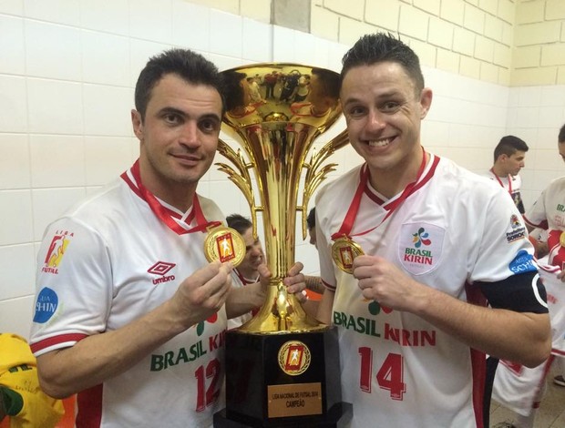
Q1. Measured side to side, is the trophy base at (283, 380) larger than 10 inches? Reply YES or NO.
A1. NO

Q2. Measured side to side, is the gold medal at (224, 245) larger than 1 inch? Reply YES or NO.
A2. YES

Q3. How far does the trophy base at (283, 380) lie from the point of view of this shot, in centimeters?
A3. 124.1 centimeters

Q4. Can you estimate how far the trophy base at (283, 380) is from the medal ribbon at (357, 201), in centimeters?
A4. 34.7 centimeters

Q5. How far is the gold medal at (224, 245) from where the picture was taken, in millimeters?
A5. 1253 millimeters

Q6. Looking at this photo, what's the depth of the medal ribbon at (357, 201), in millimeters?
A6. 1361 millimeters

